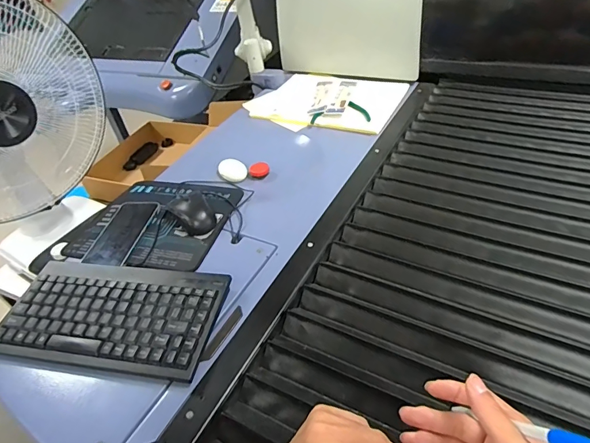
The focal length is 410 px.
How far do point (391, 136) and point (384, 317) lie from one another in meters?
0.44

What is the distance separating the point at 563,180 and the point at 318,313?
491 millimetres

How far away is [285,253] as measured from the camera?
0.61 metres

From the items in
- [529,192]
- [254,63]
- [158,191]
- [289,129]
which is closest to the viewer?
[529,192]

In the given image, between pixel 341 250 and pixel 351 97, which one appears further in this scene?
pixel 351 97

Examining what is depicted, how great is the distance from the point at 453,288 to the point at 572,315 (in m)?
0.14

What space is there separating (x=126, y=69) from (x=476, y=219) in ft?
5.25

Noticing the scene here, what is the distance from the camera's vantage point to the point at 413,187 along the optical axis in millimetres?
715

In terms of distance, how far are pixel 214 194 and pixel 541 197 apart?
553 millimetres

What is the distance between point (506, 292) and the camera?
540 mm

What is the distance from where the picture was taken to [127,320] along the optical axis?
523 mm

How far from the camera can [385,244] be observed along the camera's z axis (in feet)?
2.05

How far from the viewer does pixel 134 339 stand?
502 mm

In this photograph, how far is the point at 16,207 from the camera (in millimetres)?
968

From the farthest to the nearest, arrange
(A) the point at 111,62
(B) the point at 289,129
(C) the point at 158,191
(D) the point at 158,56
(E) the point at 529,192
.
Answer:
(D) the point at 158,56, (A) the point at 111,62, (B) the point at 289,129, (C) the point at 158,191, (E) the point at 529,192

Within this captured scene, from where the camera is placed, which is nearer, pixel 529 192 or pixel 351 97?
pixel 529 192

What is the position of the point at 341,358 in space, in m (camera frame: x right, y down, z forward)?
(0.056, 0.162, 0.491)

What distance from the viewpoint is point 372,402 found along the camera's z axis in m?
0.45

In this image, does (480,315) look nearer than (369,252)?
Yes

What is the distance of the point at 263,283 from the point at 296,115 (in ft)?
1.60

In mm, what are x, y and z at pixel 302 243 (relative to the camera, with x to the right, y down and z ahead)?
(12, 33, 627)

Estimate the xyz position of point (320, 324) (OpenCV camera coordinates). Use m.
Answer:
(0.032, 0.131, 0.526)

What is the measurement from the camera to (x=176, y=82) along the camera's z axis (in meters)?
1.66
